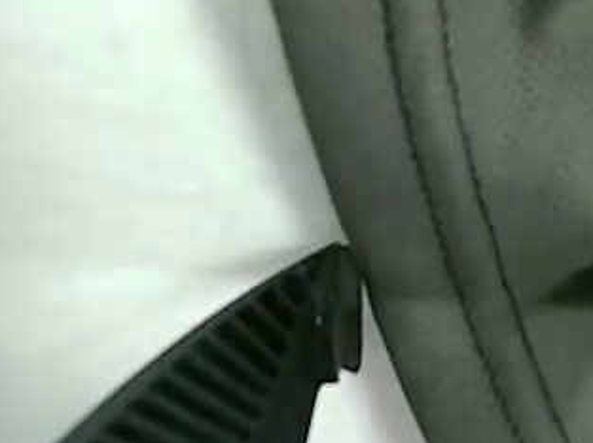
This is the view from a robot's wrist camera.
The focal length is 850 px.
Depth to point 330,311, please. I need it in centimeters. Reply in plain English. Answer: From the lens, point 330,311 is about 11.3 centimeters away.
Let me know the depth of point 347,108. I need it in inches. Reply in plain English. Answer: The distance between the lens and point 347,108 is 4.5 inches.
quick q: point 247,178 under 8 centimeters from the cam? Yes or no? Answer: no
